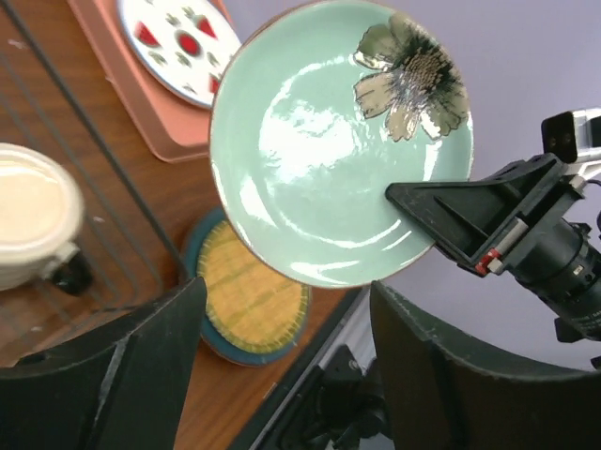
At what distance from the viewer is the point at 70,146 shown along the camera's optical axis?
37.4 cm

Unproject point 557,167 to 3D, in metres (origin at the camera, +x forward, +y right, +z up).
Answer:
(0.264, 0.183, 0.044)

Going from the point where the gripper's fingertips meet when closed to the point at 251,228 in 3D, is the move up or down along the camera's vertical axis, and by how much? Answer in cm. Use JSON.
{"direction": "up", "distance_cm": 2.4}

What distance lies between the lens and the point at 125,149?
0.42m

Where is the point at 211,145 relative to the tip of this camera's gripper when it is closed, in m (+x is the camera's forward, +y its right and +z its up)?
(0.084, -0.052, 0.077)

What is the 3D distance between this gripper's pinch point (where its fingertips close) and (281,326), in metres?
0.35

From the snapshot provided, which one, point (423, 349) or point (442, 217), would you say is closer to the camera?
point (423, 349)

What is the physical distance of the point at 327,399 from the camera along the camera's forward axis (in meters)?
0.50

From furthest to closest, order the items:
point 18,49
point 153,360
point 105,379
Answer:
1. point 18,49
2. point 153,360
3. point 105,379

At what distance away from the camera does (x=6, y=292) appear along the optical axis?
0.983ft

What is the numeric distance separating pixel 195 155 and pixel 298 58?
28.3cm

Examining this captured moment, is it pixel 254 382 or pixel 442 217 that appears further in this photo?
pixel 254 382

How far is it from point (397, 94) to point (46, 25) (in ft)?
1.27

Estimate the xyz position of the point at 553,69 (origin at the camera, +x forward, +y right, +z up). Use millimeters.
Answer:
(493, 336, 216)

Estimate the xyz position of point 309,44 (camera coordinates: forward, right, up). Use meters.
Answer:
(0.241, 0.002, 0.122)

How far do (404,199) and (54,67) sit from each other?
0.39 meters

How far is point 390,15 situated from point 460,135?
10.3 cm

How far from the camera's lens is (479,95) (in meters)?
0.54

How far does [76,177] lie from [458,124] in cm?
36.4

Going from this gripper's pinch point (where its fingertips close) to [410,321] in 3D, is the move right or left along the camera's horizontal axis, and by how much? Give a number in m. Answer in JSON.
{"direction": "right", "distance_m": 0.036}

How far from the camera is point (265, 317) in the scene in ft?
1.55

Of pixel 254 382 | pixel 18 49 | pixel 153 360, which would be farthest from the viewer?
pixel 254 382

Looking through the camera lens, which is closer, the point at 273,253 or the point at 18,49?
the point at 273,253

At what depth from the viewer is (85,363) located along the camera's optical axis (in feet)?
0.23

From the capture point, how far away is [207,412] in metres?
0.40

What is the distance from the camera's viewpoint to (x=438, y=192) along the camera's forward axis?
11.10 inches

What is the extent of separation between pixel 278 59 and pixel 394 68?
8.7 centimetres
